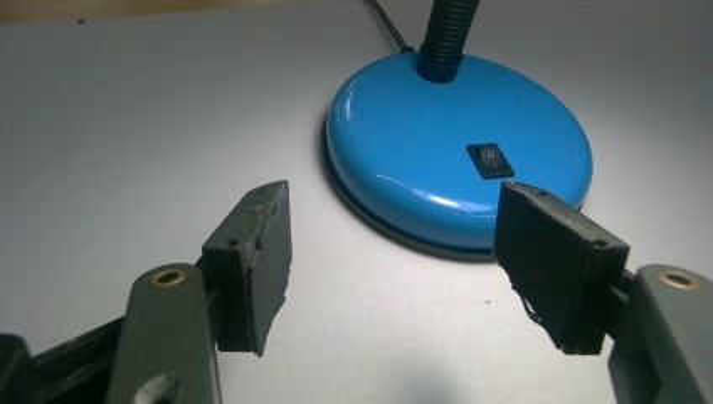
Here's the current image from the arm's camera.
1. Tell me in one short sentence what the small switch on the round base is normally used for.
It is normally used to turn the device on and off.
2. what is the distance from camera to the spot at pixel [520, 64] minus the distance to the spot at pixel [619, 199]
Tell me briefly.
83 mm behind.
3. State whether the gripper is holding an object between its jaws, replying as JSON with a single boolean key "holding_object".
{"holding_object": false}
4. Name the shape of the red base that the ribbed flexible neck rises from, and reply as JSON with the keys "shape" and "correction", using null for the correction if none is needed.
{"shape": "round", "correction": "The base is blue, not red."}
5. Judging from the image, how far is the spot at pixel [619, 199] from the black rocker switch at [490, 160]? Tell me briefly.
Somewhere around 88 mm.
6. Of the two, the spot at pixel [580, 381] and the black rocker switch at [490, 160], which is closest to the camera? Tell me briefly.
It looks like the spot at pixel [580, 381] is nearer.
